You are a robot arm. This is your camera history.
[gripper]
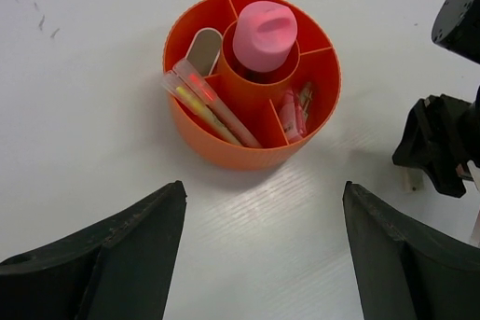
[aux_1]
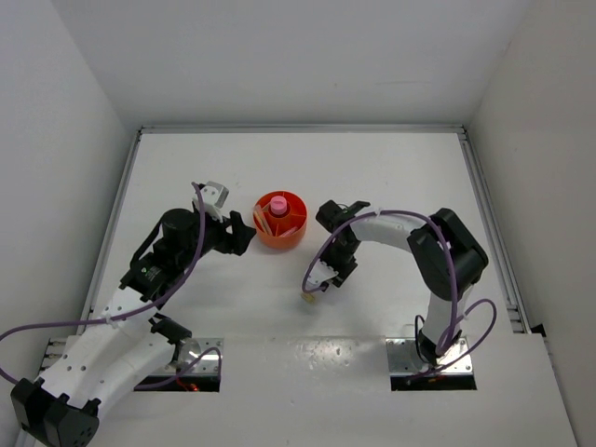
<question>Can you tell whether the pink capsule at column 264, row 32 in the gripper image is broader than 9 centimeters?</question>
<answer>no</answer>
